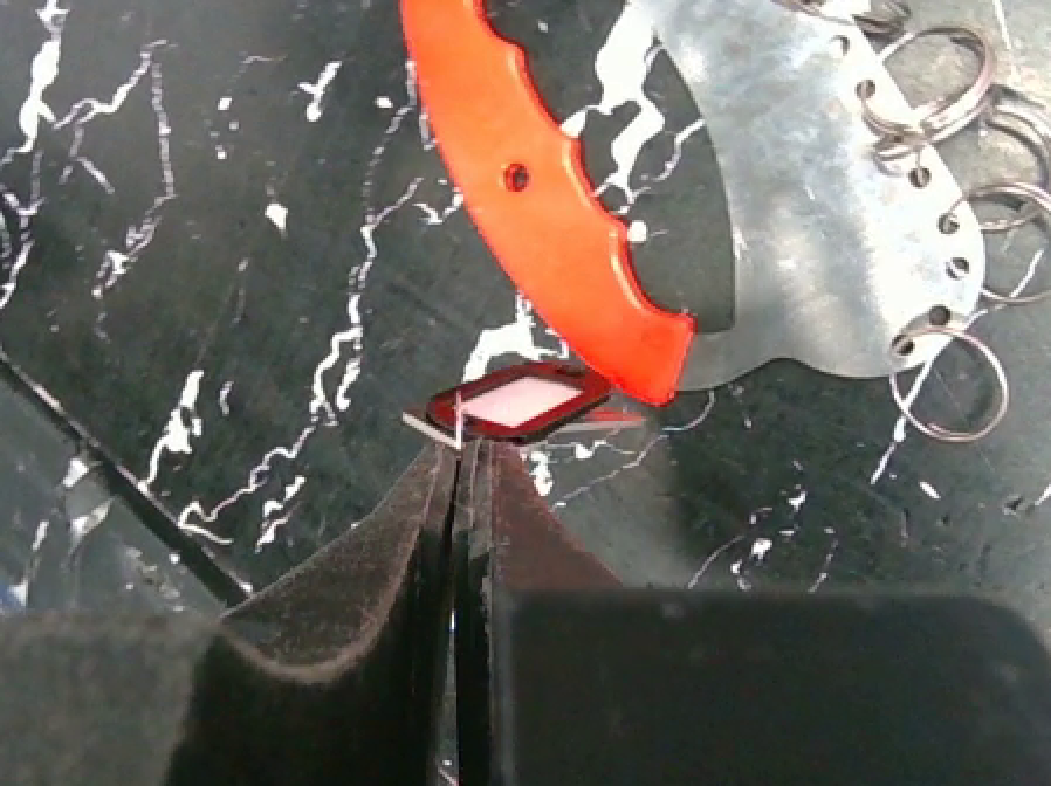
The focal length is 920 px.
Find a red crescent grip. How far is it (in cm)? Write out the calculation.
Position in the image: (539, 216)
Edges: (471, 215), (581, 153)
Apparent size = √((581 − 471)² + (215 − 153)²) = 126 px
Real size ≈ 3.0 cm
Distance from the camera = focal length × real size / apparent size = 920 × 3.0 / 126 = 21.9 cm
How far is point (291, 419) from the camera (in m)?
0.247
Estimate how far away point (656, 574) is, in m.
0.207
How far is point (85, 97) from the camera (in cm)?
26.7
